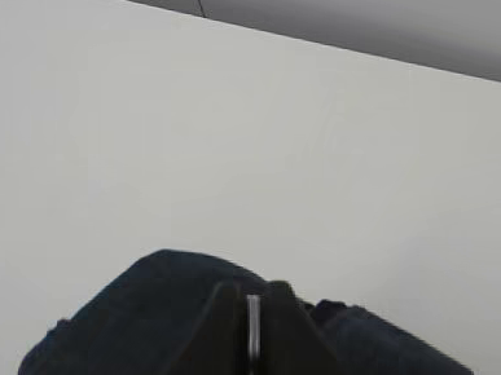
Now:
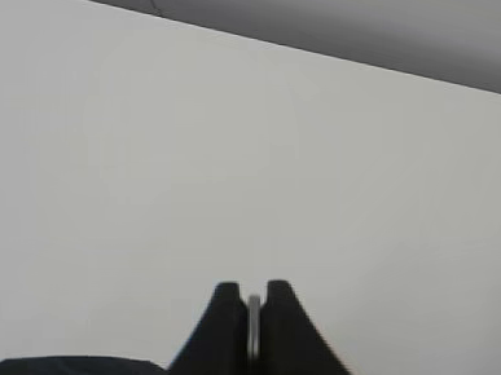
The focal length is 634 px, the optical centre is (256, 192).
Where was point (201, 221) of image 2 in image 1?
[247, 191]
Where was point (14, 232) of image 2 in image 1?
[83, 200]
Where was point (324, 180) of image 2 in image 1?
[355, 156]
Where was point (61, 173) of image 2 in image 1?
[122, 151]
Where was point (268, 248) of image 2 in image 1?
[306, 214]
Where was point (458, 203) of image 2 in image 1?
[474, 176]
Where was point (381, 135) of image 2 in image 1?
[406, 118]
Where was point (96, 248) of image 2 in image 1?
[155, 214]
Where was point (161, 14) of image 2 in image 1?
[205, 18]
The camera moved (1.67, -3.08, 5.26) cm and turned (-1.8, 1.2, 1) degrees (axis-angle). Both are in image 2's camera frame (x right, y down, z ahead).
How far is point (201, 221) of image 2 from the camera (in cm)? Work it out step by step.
Same point in image 1: (247, 191)
Lens distortion: small
Corrected for the turn = (247, 191) rotated by (1.8, -1.2, -1) degrees = (234, 171)
Disparity in y = 171 − 221 = -50 px
Pixels from centre = 171 − 192 = -21 px
Depth = (focal length × move down − pixels from centre × move ahead) / disparity = (634 × (-3.08) − (-21) × 5.26) / (-50) = (-1952.72 − (-110.46)) / (-50) = -1842.26 / (-50) = 36.8 cm
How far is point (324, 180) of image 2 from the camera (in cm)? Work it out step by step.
Same point in image 1: (355, 156)
Lens distortion: small
Corrected for the turn = (355, 156) rotated by (1.8, -1.2, -1) degrees = (341, 135)
Disparity in y = 135 − 180 = -45 px
Pixels from centre = 135 − 192 = -57 px
Depth = (focal length × move down − pixels from centre × move ahead) / disparity = (634 × (-3.08) − (-57) × 5.26) / (-45) = (-1952.72 − (-299.82)) / (-45) = -1652.9 / (-45) = 36.7 cm
